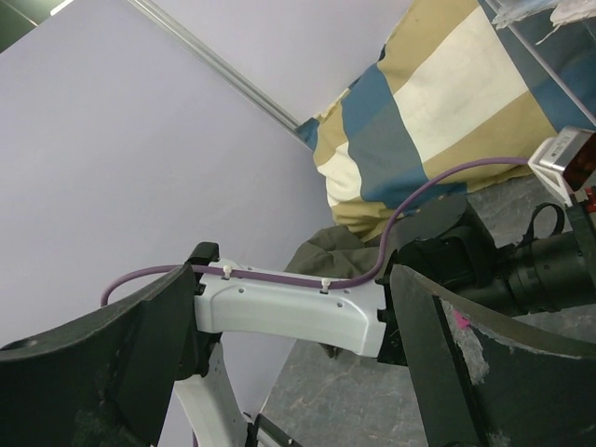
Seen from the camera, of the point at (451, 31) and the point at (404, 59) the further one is the point at (404, 59).
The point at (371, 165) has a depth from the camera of 73cm.
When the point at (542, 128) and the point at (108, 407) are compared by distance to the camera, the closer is the point at (108, 407).
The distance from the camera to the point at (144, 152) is 90cm.
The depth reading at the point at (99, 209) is 83cm.
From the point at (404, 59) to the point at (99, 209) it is 72cm.
